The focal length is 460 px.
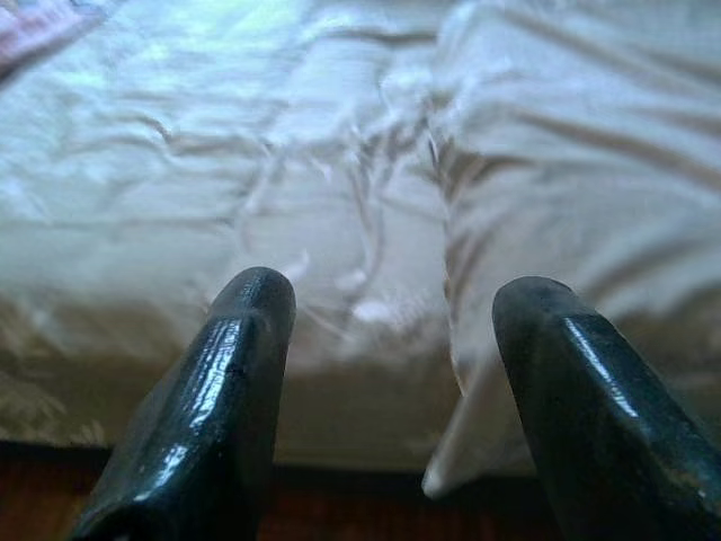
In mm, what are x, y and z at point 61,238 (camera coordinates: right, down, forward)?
(-341, -35, 497)

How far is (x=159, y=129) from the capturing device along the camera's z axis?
24.84 inches

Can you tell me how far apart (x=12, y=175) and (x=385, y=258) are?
1.595 feet

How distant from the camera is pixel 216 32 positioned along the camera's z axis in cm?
82.3

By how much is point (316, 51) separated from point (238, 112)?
21.3 centimetres

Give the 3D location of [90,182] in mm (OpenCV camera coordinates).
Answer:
(-346, -110, 559)

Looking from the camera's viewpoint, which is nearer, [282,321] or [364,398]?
[282,321]

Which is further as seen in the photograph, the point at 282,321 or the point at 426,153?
the point at 426,153

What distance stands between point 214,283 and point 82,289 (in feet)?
0.447

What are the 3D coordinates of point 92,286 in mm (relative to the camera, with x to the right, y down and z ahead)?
(-283, 17, 461)

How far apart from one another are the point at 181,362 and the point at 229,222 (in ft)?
1.544

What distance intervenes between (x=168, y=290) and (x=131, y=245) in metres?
0.081

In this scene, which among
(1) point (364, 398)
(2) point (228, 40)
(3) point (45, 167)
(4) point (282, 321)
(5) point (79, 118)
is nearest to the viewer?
(4) point (282, 321)

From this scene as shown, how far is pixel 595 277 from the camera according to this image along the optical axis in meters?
0.314

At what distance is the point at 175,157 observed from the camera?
590 mm

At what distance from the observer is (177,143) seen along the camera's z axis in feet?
1.993

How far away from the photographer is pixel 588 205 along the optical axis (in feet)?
1.166

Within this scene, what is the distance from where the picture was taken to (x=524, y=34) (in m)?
0.564

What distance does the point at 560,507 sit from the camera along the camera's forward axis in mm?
76

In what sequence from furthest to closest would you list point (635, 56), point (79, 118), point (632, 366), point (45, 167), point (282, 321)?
1. point (79, 118)
2. point (45, 167)
3. point (635, 56)
4. point (282, 321)
5. point (632, 366)

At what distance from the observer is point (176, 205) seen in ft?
1.746

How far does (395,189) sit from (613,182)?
24.4 centimetres

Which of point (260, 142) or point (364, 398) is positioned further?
point (260, 142)
